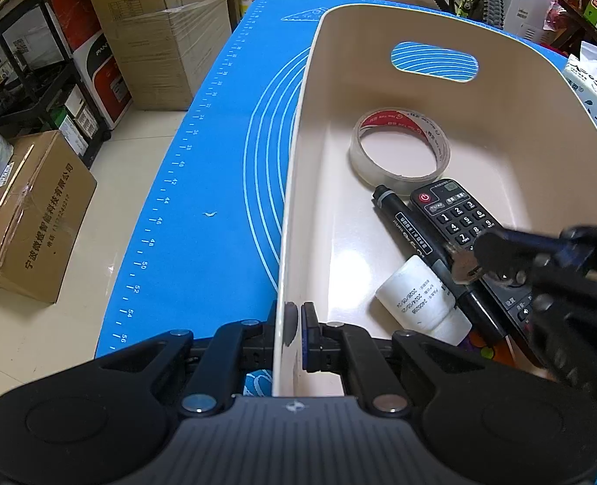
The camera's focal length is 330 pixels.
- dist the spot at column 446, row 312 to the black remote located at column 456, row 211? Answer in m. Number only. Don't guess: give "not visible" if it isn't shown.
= 0.081
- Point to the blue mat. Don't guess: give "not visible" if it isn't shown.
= column 208, row 207
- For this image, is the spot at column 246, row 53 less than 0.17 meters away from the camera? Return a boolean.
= false
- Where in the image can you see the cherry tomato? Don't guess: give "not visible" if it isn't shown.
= not visible
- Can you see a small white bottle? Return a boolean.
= true
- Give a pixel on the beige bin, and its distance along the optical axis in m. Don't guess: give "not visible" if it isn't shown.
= column 513, row 90, 0.218 meters
